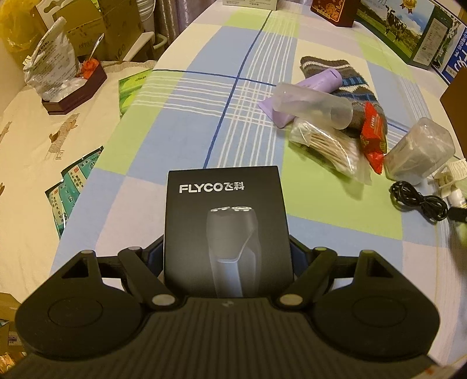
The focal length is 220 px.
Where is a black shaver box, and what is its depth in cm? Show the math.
Pixel: (226, 234)
Edges: (164, 235), (287, 230)
Size in the image = √((287 − 164)² + (235 − 230)²) = 123 px
Physical size ≈ 7.5 cm
Distance = focal length × physical size / size in the image = 220 × 7.5 / 123 = 13.4 cm
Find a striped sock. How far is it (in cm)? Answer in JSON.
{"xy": [354, 88], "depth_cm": 23.6}
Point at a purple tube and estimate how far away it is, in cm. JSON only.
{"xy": [328, 80], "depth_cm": 22.2}
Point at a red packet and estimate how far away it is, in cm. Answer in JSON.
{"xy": [372, 136], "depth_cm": 18.2}
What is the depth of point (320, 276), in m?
0.073
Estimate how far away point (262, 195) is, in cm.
13.8
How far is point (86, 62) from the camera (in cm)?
64.1
